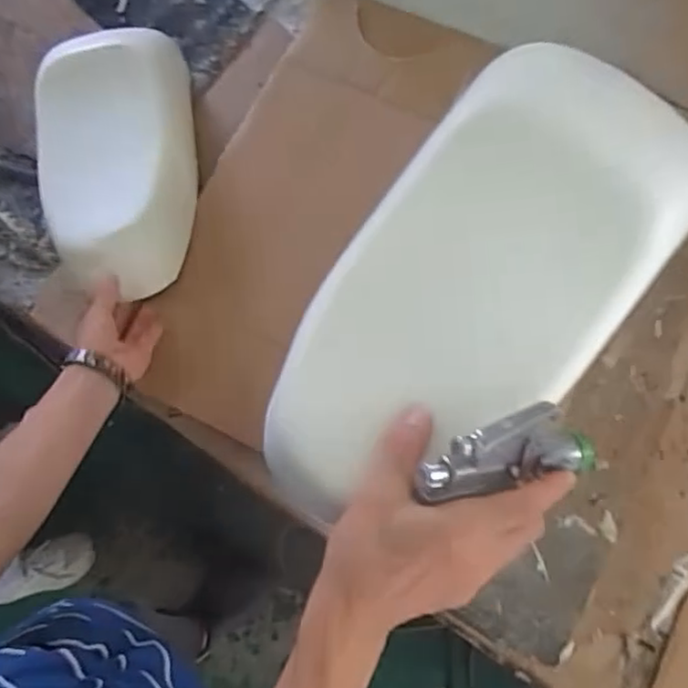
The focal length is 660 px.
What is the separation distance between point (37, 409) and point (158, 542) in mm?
948

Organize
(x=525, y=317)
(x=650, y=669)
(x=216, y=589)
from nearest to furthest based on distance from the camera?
(x=525, y=317) < (x=650, y=669) < (x=216, y=589)

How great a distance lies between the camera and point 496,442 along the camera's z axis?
382 mm

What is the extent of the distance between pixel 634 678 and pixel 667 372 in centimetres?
35.3

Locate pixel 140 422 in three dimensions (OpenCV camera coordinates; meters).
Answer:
(-0.480, 0.186, 1.551)

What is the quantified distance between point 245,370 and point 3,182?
1.428ft

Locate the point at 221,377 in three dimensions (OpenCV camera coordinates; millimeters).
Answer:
(-156, 42, 838)

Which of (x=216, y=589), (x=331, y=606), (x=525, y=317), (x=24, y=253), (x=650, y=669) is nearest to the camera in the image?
(x=331, y=606)

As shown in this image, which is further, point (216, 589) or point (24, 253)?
point (216, 589)

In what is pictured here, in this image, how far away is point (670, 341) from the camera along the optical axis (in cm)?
82.3

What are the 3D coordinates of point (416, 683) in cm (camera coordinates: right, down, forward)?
(15.1, 71.0, 137.6)

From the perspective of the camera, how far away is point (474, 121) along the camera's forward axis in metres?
0.43

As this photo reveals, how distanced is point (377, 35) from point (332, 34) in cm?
6.1

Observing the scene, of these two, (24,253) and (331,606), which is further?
(24,253)

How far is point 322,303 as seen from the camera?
44.6cm

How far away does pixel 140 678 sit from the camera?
538mm

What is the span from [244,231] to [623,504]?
553mm

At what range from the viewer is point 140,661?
22.02 inches

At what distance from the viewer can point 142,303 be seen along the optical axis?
2.601ft

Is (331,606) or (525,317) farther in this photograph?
(525,317)

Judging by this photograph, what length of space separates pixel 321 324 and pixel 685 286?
0.60 metres

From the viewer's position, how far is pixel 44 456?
576mm

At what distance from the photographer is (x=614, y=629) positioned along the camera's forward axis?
72.9 cm
